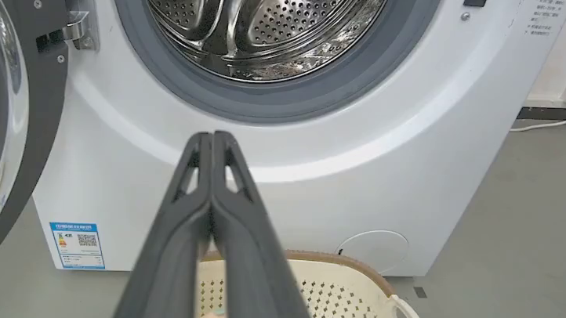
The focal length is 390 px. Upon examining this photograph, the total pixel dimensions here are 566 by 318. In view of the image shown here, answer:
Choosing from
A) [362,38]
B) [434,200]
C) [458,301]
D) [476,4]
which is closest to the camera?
[476,4]

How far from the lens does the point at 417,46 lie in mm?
444

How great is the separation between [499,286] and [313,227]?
387mm

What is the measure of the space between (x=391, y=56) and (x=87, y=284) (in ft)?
1.865

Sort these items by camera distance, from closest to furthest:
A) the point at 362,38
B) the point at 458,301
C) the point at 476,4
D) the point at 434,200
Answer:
the point at 476,4, the point at 362,38, the point at 434,200, the point at 458,301

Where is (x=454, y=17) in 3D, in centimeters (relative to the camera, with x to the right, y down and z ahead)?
(18.1, -15.1, 42.4)

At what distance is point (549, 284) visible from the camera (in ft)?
2.498

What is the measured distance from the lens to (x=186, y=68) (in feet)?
1.435

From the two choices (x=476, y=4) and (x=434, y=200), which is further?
(x=434, y=200)

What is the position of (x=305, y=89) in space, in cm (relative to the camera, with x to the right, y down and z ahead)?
(2.6, -8.5, 48.0)

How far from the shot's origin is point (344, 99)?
0.470 metres

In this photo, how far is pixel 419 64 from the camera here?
0.455 meters

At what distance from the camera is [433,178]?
0.545 meters

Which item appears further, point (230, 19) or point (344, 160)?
point (230, 19)

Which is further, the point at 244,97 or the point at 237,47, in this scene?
the point at 237,47

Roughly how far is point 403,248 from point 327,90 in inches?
12.02

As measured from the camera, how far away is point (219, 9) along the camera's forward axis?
736 mm

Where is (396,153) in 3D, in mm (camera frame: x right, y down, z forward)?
(138, -8, 508)

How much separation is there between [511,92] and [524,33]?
0.239ft

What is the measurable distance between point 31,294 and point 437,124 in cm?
64.4

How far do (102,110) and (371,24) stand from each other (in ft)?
1.122

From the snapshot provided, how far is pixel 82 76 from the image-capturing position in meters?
0.399

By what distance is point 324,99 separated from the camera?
467 millimetres
